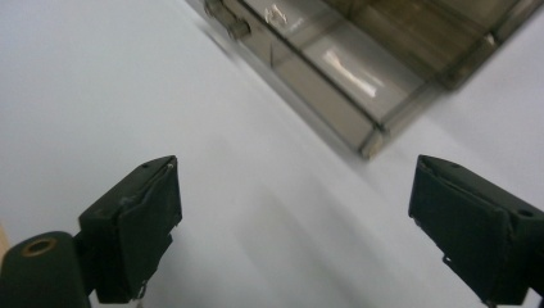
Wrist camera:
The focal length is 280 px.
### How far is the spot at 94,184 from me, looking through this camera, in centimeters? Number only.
13.7

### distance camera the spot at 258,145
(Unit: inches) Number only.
5.8

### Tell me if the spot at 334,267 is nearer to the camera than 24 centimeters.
yes

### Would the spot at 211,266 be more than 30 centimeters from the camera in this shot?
no

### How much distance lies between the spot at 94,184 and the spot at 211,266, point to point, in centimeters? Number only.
7.1

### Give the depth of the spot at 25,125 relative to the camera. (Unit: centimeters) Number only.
14.9

